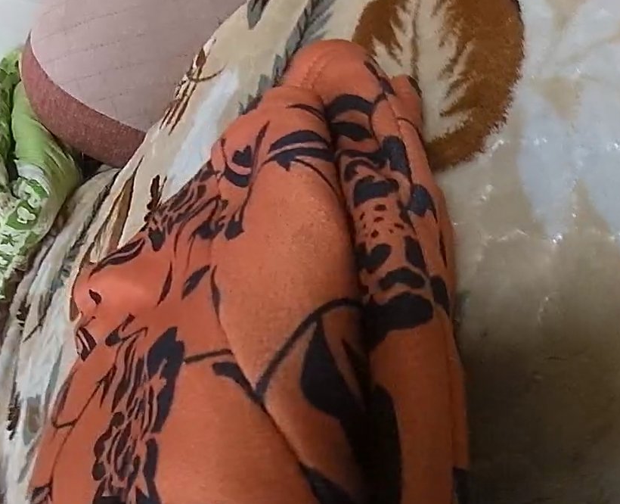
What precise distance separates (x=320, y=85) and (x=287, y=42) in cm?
15.7

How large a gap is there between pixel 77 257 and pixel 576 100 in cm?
51.3

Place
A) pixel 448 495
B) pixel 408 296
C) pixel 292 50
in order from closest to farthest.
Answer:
1. pixel 448 495
2. pixel 408 296
3. pixel 292 50

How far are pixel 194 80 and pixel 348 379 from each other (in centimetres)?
38.5

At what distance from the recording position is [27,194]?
0.499 meters

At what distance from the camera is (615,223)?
106mm

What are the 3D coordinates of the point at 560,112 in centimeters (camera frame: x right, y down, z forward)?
(8.1, -5.0, 13.2)

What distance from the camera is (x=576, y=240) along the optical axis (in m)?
0.115

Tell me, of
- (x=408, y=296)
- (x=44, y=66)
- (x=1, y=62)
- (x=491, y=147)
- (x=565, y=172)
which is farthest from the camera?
(x=1, y=62)

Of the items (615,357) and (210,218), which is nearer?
(615,357)

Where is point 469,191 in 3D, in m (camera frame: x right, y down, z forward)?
(0.053, -0.023, 0.150)

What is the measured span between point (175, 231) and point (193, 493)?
125 millimetres

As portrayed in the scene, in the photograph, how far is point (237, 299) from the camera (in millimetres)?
100

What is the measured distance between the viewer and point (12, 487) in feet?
1.426

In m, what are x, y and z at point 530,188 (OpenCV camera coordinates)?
(0.068, -0.023, 0.133)

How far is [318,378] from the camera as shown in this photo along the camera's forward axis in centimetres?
8.5

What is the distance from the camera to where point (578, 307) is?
0.351ft

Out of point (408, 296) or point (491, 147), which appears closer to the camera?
point (408, 296)

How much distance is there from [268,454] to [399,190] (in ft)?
0.249

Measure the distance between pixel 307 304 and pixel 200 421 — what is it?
0.032 metres

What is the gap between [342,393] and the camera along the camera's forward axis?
85 mm

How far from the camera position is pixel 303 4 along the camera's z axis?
0.296m
